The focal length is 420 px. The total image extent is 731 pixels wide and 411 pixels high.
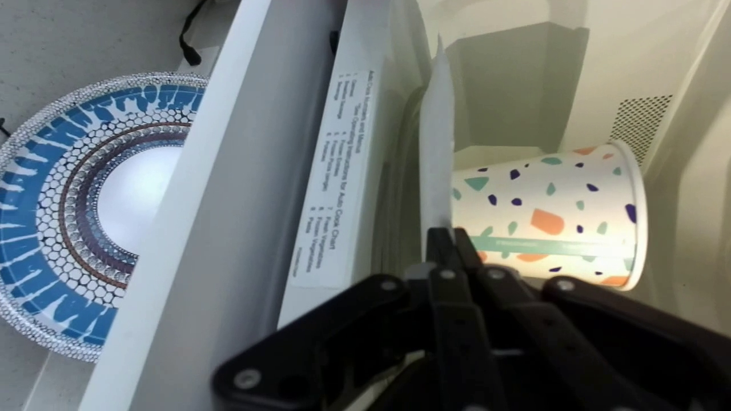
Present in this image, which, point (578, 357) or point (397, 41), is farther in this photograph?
point (397, 41)

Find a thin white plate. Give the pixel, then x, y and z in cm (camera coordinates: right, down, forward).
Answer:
(438, 125), at (3.0, -3.6, 18.3)

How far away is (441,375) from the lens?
0.08 m

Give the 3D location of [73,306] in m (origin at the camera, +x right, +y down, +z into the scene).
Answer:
(-0.344, 0.116, 0.488)

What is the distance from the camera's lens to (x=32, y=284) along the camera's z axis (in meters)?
0.49

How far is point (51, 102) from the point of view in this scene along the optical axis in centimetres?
60.1

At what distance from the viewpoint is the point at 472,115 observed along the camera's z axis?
15.50 inches

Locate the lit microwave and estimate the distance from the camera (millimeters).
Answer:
(320, 251), 186 millimeters

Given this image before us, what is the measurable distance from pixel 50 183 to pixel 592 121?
631 mm

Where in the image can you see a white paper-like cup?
[548,211]

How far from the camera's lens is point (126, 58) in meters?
0.72

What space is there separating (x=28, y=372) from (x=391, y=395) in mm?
703

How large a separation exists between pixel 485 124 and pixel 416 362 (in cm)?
34.3

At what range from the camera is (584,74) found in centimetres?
31.8

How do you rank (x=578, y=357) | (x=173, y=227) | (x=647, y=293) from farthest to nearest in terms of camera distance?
1. (x=647, y=293)
2. (x=173, y=227)
3. (x=578, y=357)

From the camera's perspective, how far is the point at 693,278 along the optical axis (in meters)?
0.35

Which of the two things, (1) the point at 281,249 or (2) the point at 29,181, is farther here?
(2) the point at 29,181

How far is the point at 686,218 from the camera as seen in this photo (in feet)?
1.13

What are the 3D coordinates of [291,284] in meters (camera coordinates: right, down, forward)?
(-0.033, 0.033, 0.181)
